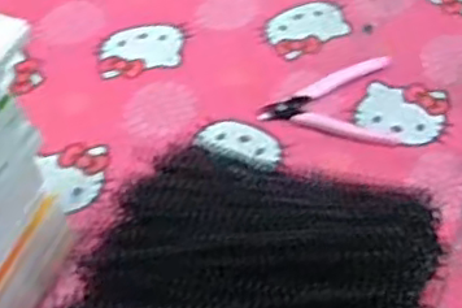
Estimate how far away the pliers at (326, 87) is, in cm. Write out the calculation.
Opposite edges: (260, 113), (402, 142)
Physical span parallel to the image plane ≈ 12.7 cm
Apparent span = √((402 - 260)² + (142 - 113)²) = 145 px
Focal length ≈ 760 px
Distance from the camera = focal length · physical span / apparent span = 760 · 12.7 / 145 = 66.6 cm
